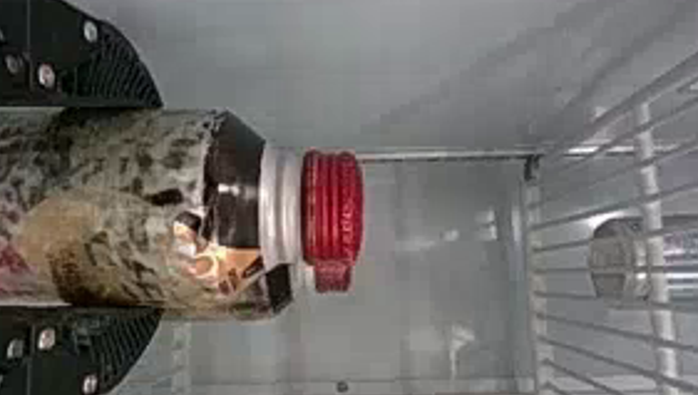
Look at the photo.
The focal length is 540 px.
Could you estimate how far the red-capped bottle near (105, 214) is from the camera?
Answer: 15 centimetres
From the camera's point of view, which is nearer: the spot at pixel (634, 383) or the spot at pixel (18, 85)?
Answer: The spot at pixel (18, 85)
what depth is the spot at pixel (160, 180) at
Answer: 15 centimetres
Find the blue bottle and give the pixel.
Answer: I can't see the blue bottle here.
